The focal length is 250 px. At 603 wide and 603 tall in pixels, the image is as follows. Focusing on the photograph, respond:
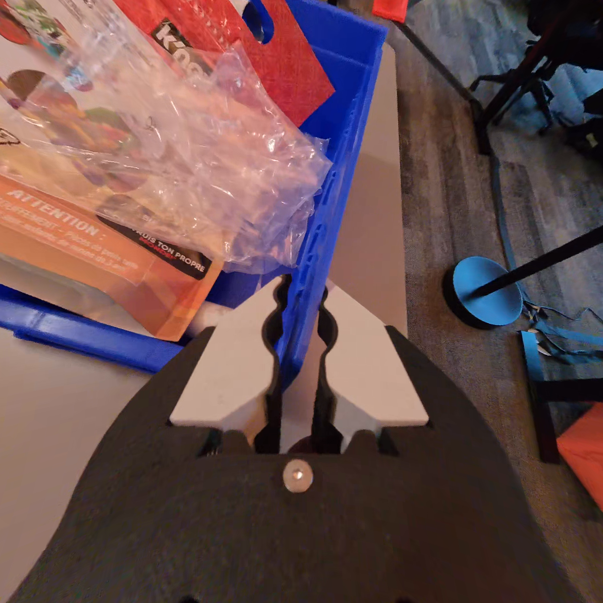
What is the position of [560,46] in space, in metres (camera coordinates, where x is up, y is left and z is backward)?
(1.475, -1.495, -1.462)

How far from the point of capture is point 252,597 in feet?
0.120

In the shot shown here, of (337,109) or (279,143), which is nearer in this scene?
(279,143)

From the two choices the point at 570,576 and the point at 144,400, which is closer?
the point at 144,400

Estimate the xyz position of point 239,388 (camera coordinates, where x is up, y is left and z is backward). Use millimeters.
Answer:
(-24, 17, -71)

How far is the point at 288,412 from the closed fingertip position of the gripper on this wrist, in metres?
0.103

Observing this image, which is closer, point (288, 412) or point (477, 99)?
point (288, 412)

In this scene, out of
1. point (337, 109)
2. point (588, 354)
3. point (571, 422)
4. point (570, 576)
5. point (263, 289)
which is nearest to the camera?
point (263, 289)

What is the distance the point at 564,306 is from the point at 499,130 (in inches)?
54.22

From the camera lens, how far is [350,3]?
7.272 feet

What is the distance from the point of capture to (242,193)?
182 mm

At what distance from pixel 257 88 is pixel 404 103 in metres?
2.171

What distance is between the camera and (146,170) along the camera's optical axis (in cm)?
16.8

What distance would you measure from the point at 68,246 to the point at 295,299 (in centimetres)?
12.5

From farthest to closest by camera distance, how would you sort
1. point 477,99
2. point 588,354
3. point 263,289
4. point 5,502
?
point 477,99 > point 588,354 > point 5,502 > point 263,289

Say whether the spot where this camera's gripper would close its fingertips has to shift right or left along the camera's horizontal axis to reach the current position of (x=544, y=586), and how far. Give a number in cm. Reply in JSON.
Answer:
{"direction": "right", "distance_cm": 3.7}

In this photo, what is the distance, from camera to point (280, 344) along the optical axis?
14.2 centimetres

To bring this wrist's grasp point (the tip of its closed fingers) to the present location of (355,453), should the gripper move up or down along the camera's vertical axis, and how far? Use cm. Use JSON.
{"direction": "down", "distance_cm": 4.8}

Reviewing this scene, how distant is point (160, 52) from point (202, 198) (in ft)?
0.386

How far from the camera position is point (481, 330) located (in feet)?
4.007

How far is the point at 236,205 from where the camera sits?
0.180 meters

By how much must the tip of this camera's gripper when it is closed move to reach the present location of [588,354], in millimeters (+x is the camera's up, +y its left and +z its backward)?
(-278, -1422, -1103)

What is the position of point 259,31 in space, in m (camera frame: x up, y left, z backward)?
(0.234, 0.037, -0.220)

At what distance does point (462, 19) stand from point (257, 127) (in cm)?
377.1

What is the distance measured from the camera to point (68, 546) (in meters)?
0.043

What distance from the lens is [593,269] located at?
1508mm

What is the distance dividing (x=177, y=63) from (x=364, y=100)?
0.145m
